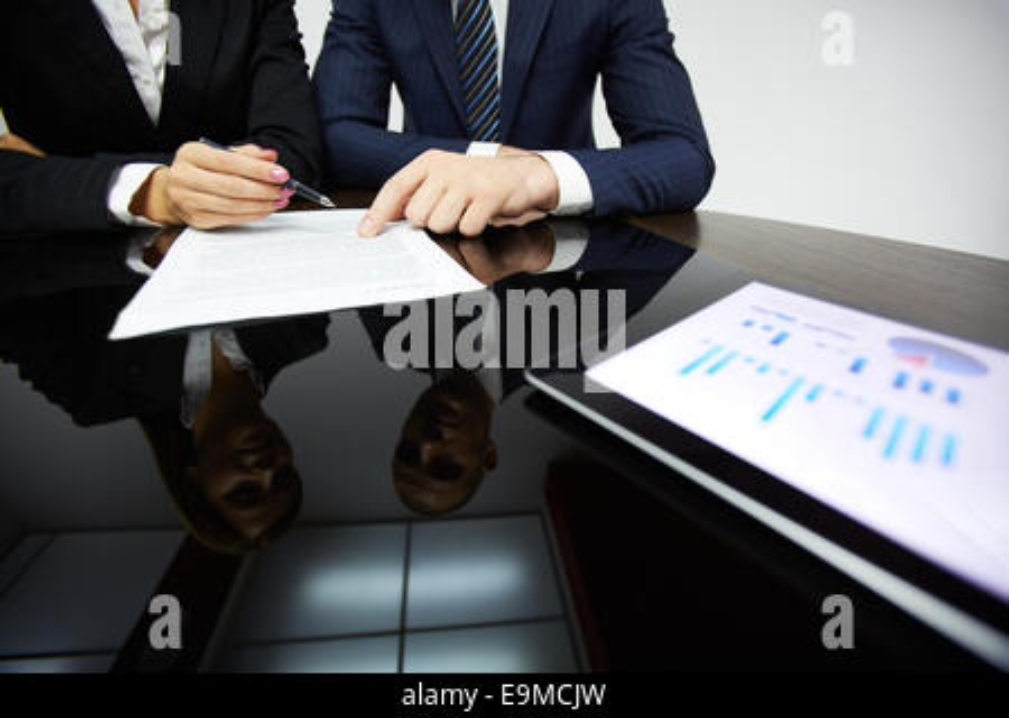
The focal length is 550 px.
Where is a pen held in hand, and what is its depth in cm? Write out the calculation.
Location: (288, 185)
Endpoints: (200, 137), (335, 207)
Size in the image = sqrt((335 - 200)^2 + (207 - 137)^2) = 152 px
Physical size ≈ 12.5 cm
Depth = focal length * physical size / size in the image = 550 * 12.5 / 152 = 45.2 cm
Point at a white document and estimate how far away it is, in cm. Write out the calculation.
Location: (290, 274)
Endpoints: (119, 315), (447, 256)
Size in the image = sqrt((447 - 119)^2 + (315 - 256)^2) = 333 px
Physical size ≈ 20.9 cm
Depth = focal length * physical size / size in the image = 550 * 20.9 / 333 = 34.5 cm
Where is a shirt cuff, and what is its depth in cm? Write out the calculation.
Location: (570, 185)
Endpoints: (559, 153), (581, 214)
Size in the image = sqrt((581 - 559)^2 + (214 - 153)^2) = 65 px
Physical size ≈ 6.3 cm
Depth = focal length * physical size / size in the image = 550 * 6.3 / 65 = 53.3 cm
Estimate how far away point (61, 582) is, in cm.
17.4
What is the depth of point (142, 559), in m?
0.18
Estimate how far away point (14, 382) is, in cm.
25.2
